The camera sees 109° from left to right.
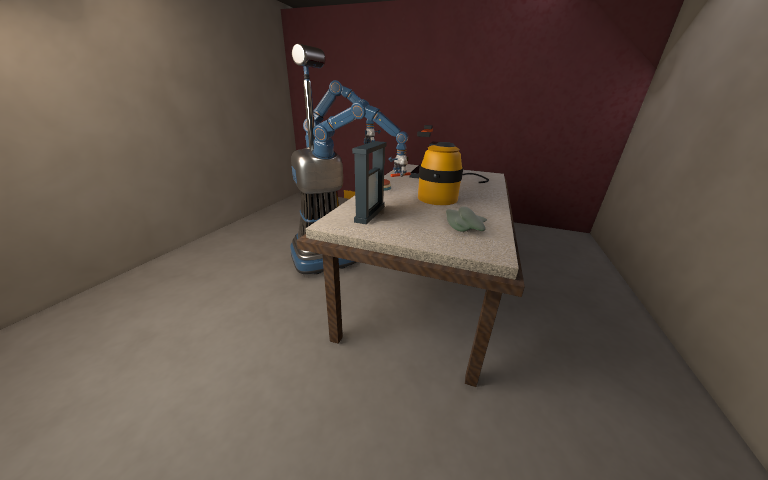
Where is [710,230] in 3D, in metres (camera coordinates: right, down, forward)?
(1.905, -0.055, 1.613)

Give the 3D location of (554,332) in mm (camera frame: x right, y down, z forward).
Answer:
(1110, 602, 1799)

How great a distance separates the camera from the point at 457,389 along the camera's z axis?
142.4 cm

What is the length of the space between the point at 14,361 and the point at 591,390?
3.08 metres

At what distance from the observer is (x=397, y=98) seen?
3.29 m

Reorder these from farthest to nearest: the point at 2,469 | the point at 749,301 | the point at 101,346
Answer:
the point at 101,346 → the point at 749,301 → the point at 2,469

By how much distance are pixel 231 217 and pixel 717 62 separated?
13.906 ft

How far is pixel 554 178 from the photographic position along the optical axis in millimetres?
3098

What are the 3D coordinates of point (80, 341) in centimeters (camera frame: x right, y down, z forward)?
(-178.7, 59.8, 162.8)

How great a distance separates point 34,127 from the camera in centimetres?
167.6

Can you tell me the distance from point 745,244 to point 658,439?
42.01 inches

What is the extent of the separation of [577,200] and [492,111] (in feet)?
4.54

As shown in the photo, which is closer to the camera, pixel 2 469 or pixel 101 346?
pixel 2 469

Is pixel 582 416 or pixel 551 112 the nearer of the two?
pixel 582 416

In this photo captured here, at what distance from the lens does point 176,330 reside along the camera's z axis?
5.656 ft

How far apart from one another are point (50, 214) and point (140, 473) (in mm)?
1788

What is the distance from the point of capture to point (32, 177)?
67.04 inches

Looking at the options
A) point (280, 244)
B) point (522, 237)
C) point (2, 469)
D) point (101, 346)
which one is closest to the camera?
point (2, 469)

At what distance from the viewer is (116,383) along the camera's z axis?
4.594ft

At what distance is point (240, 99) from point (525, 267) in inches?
133.43

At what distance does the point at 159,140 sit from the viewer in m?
2.33

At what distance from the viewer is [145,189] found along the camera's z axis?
229.5cm

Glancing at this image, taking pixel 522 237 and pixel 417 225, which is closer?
pixel 417 225
